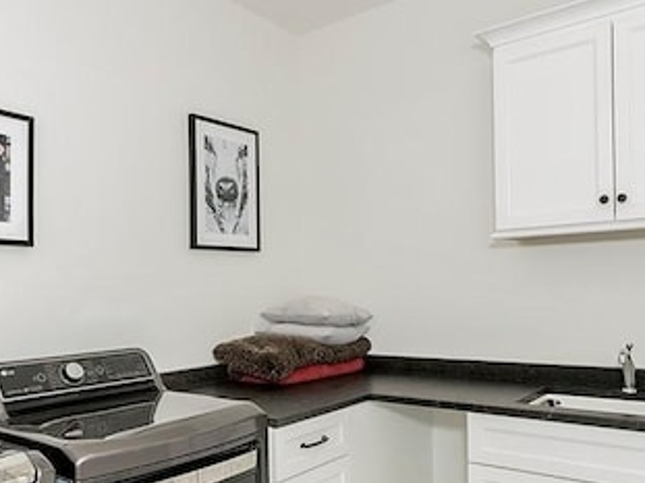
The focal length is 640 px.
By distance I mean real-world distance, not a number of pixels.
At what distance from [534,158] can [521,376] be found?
0.89 meters

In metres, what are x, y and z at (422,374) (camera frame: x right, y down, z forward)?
(0.45, 0.61, 2.91)

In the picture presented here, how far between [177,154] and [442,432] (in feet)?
5.59

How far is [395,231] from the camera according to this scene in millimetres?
3072

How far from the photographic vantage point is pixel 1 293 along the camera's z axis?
1990 millimetres

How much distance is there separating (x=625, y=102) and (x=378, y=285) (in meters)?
1.33

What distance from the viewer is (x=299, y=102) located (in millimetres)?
3414

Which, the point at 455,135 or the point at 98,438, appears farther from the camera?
the point at 455,135

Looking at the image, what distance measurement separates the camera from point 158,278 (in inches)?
100

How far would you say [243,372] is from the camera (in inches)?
102

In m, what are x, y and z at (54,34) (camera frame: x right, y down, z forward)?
(-0.94, -0.72, 2.22)

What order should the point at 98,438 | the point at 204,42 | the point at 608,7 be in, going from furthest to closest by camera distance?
the point at 204,42 > the point at 608,7 > the point at 98,438

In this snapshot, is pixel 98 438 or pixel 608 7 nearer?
pixel 98 438

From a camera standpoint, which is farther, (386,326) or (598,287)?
(386,326)

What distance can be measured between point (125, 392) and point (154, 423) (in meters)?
0.47

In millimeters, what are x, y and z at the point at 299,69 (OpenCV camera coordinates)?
(-130, -901, 3429)

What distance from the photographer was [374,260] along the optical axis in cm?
312

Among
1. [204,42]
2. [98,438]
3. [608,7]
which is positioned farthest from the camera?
[204,42]

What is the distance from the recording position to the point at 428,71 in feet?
9.84

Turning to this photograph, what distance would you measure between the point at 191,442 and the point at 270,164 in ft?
5.92

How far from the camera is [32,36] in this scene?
7.05ft

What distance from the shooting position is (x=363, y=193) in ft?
10.4

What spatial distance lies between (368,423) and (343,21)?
1.99 meters
